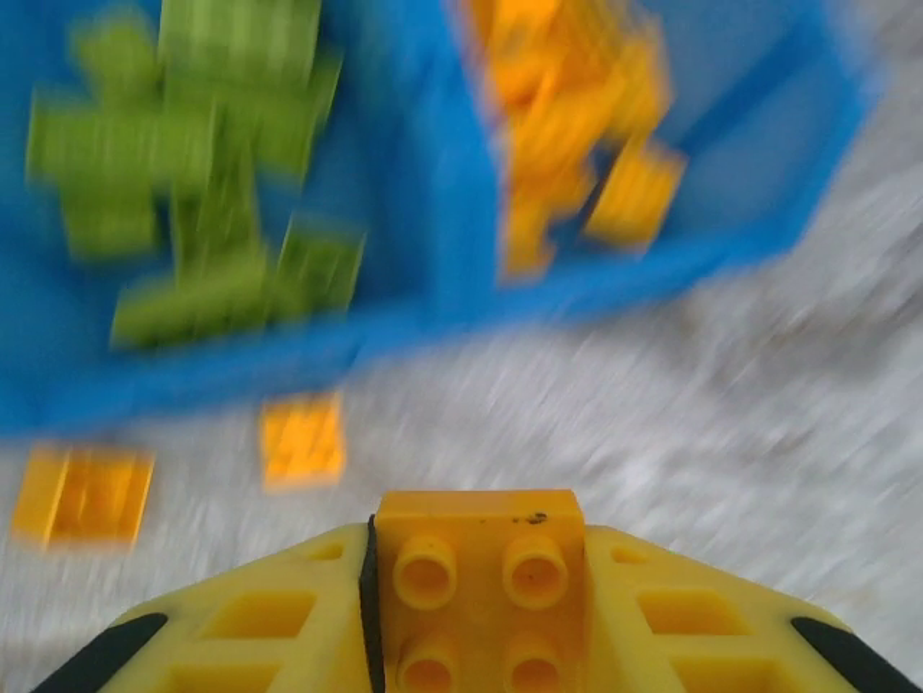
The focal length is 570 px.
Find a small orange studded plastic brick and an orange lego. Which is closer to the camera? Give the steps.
Small orange studded plastic brick: pixel (642, 184), depth ≈ 27.5 cm
Orange lego: pixel (84, 494), depth ≈ 20.1 cm
Comparison: 20.1 < 27.5
Closer to the camera: orange lego
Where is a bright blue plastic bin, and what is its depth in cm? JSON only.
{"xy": [773, 75], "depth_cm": 22.2}
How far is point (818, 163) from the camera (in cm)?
21.2
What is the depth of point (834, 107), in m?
0.20
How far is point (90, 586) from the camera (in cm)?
21.4
